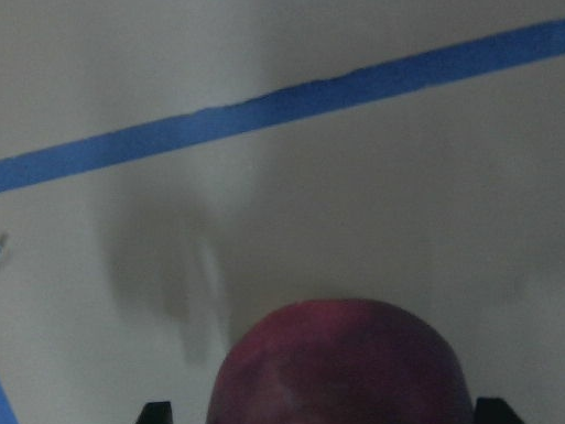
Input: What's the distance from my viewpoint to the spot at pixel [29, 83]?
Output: 162 mm
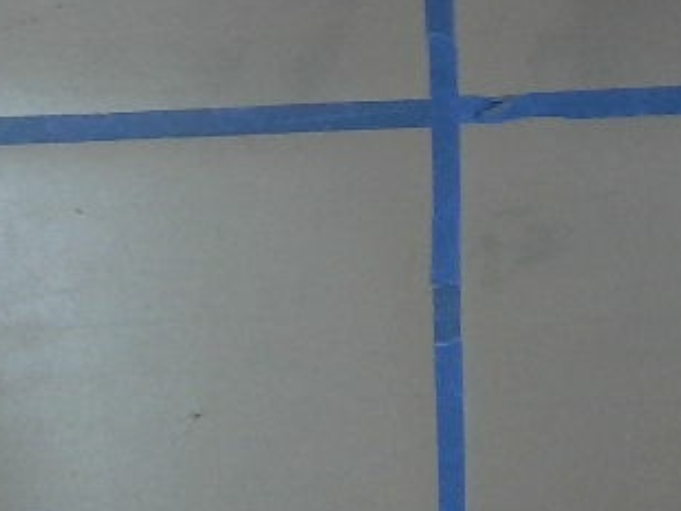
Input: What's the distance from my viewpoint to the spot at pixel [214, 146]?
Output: 354 mm
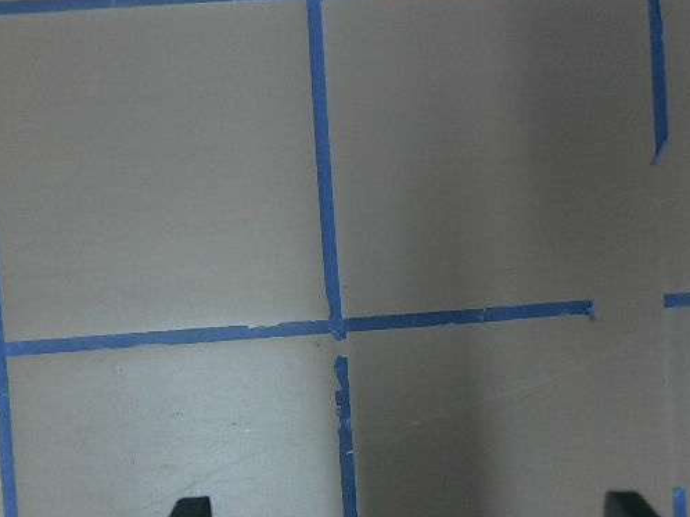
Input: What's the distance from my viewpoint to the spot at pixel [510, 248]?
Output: 458 mm
